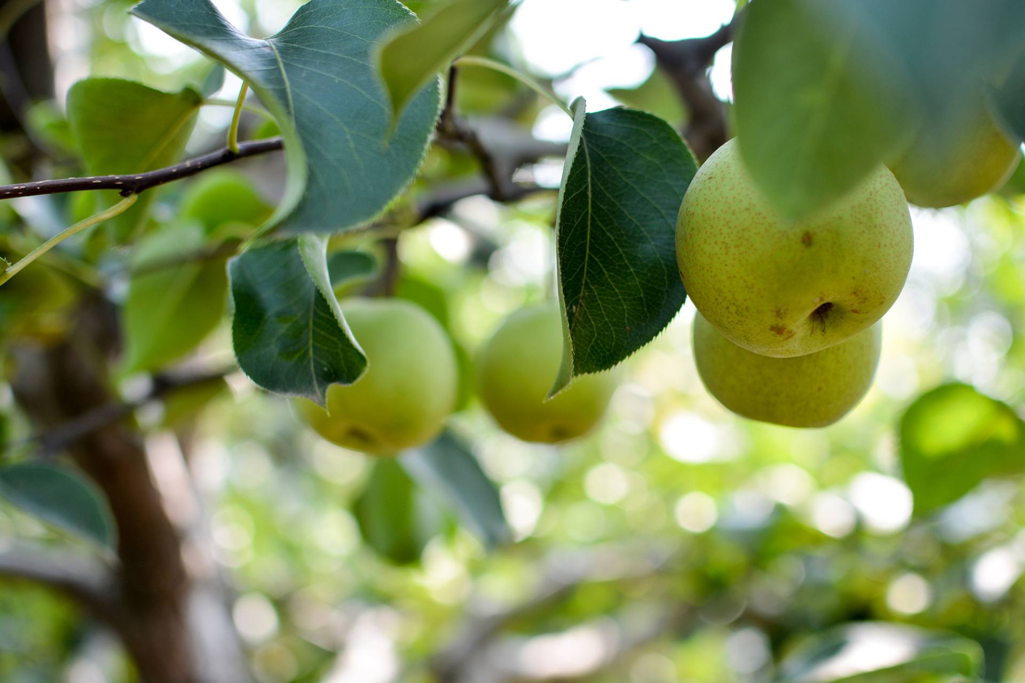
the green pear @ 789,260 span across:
7.0 cm.
